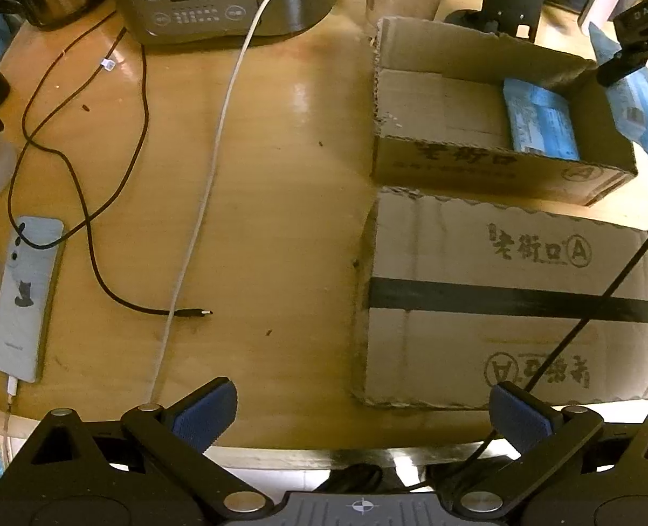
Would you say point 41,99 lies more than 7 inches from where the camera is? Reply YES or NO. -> YES
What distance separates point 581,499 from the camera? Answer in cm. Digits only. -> 4.8
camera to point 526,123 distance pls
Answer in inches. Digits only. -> 12.6
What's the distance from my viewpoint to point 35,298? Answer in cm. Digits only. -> 30.3
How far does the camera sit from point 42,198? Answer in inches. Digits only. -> 13.2
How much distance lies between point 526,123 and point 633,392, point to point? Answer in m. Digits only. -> 0.249
